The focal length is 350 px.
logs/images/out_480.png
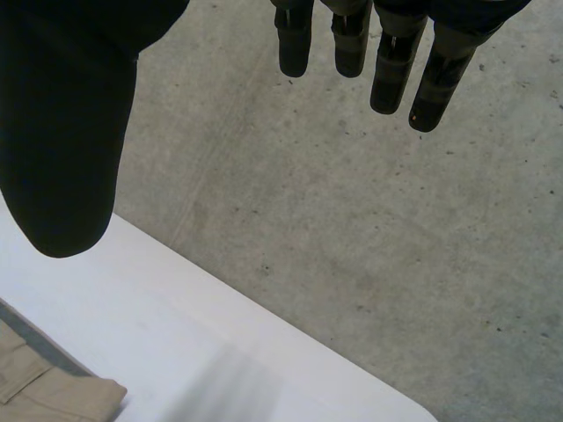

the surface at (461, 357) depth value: 0.656 metres
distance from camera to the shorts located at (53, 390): 0.306 metres
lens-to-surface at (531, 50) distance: 0.579 metres
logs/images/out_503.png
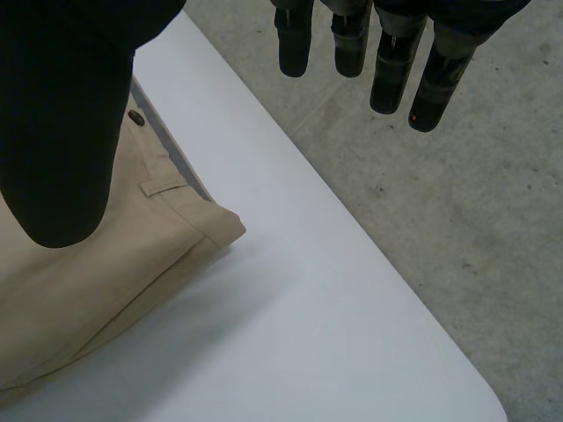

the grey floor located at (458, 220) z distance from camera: 0.611 metres
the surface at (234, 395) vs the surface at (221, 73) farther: the surface at (221, 73)
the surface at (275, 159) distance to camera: 0.618 metres
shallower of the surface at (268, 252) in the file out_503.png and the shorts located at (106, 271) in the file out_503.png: the shorts located at (106, 271) in the file out_503.png
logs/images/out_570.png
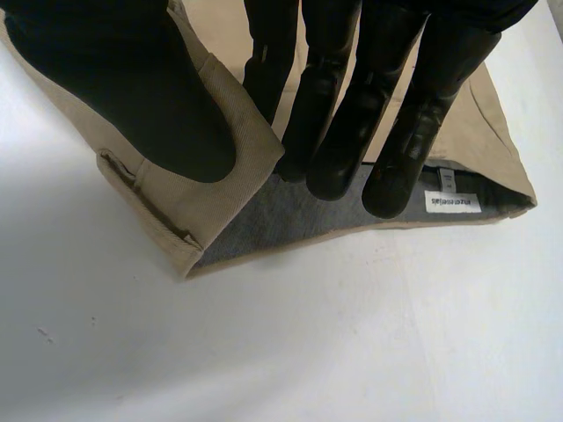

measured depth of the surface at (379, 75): 0.119 metres
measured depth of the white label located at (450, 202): 0.276 metres
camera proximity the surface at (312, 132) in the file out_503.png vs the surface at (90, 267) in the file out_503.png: the surface at (90, 267) in the file out_503.png
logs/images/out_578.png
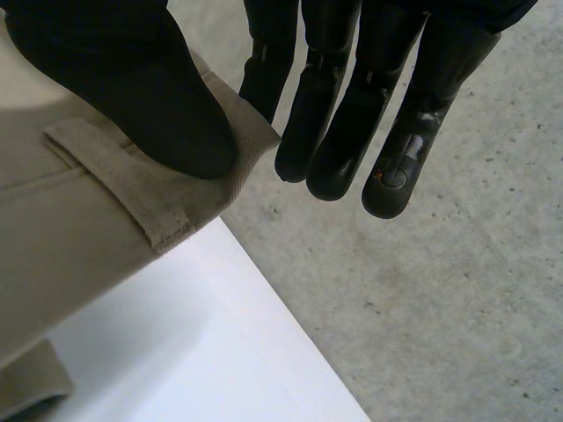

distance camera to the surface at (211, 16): 0.547 metres
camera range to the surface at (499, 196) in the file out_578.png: 0.488 metres
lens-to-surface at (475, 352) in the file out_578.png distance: 0.505 metres
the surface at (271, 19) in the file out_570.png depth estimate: 0.129 metres
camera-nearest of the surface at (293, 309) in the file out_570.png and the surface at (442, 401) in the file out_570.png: the surface at (293, 309) in the file out_570.png
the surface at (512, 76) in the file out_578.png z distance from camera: 0.476 metres
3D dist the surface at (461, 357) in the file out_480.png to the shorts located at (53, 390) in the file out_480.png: 0.664 metres
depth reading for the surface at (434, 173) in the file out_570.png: 0.272 metres
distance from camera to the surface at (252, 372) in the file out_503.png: 0.292 metres
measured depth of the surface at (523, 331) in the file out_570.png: 0.291 metres
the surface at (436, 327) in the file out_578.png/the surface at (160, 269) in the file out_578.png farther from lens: the surface at (436, 327) in the file out_578.png
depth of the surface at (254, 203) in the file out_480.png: 0.713 metres
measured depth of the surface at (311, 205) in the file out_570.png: 0.203 metres
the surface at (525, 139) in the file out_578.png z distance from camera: 0.478 metres
